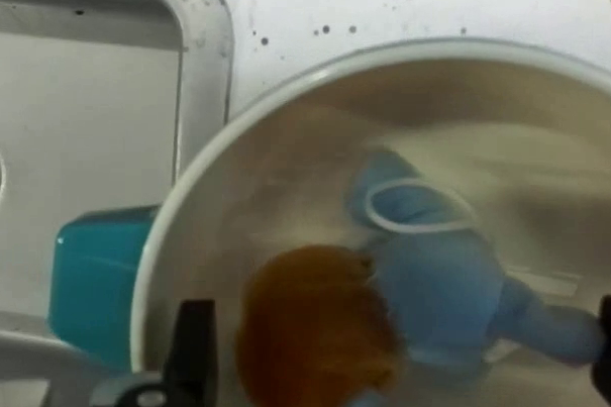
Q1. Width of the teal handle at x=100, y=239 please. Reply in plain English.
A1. roughly 0.018 m

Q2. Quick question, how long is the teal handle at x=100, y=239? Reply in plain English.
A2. Somewhere around 0.031 m.

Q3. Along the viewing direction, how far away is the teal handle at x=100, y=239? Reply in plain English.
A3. I'd say 0.157 m.

